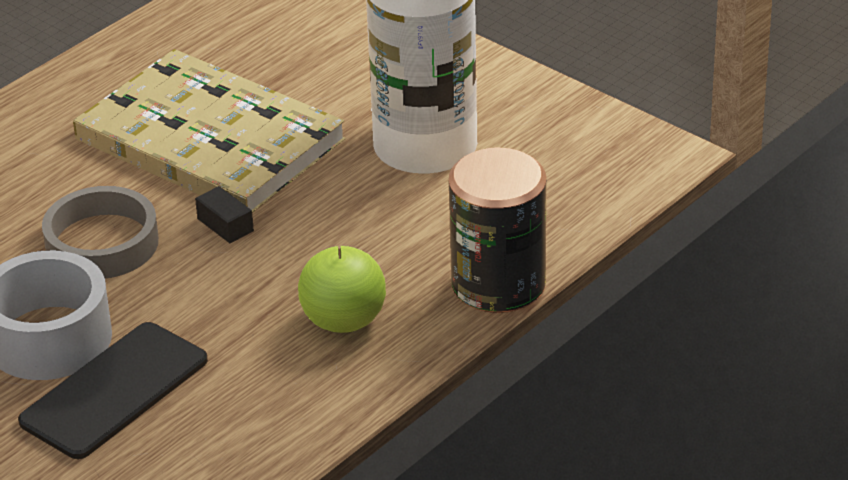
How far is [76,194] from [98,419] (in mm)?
257

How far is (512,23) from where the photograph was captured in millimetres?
3838

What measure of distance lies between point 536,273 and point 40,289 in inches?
15.15

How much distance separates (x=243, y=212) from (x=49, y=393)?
0.237 meters

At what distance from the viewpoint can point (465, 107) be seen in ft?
6.593

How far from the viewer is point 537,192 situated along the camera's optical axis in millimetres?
1830

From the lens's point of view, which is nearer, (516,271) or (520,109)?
(516,271)

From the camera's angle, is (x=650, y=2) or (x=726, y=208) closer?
(x=726, y=208)

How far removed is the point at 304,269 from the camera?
73.09 inches

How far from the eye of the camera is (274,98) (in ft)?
6.850

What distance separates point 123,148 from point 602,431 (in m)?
0.826

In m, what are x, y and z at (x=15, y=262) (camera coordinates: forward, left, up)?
(1.876, 0.314, -0.017)

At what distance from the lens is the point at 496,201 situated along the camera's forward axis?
71.62 inches

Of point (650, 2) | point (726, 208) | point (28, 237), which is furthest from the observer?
point (650, 2)

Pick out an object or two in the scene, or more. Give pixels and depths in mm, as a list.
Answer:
- book (209, 129): 2055 mm

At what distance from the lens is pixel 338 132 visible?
206.3 centimetres

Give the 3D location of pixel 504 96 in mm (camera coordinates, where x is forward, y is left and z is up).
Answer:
(2115, -70, 124)

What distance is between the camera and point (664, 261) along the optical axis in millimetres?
1297
